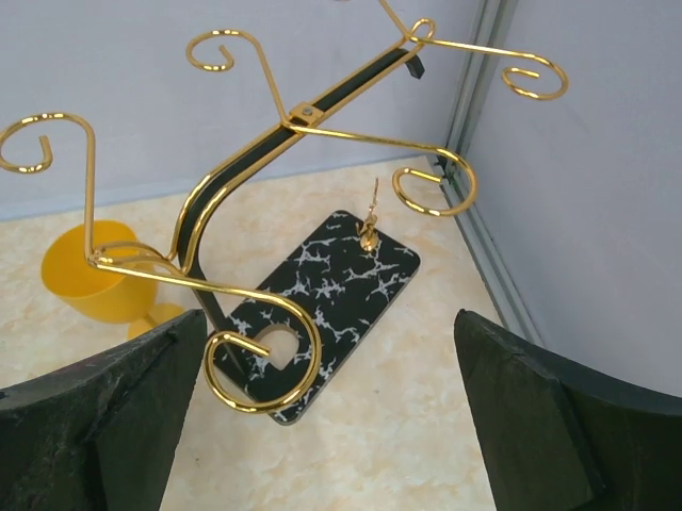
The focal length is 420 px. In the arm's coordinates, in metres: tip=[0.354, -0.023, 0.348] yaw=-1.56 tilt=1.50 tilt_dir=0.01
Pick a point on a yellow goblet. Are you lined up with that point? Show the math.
Yellow goblet: at (108, 297)
Going straight down, the gripper lands at: (338, 471)
Error right in the image ≈ -0.197 m
Error up in the image ≈ 0.111 m
Image right, in the arm's axes = (cos(yaw), sin(yaw)) = (cos(-1.56), sin(-1.56)) = (0.011, -1.000)
Image up, in the arm's axes = (-sin(yaw), cos(yaw)) = (1.000, 0.011)
Move = error right × image right + error up × image up = -0.197 × (0.011, -1.000) + 0.111 × (1.000, 0.011) = (0.109, 0.198) m
Goal = tip + move = (0.354, -0.023) + (0.109, 0.198) = (0.463, 0.175) m
Distance to move = √(0.109² + 0.198²) = 0.226 m
Lined up (within 0.02 m)? 0.226 ≥ 0.02, so no
